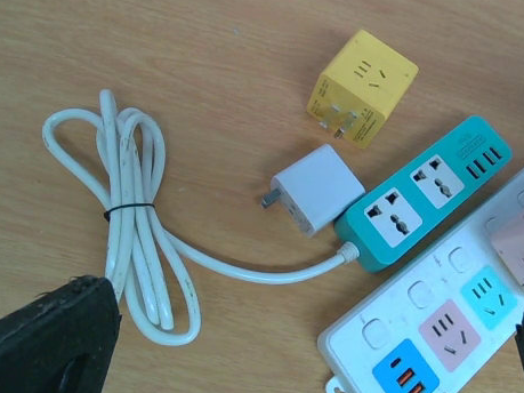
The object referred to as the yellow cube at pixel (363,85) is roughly 80mm long.
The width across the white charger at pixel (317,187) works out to 54mm.
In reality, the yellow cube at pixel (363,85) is 57mm wide.
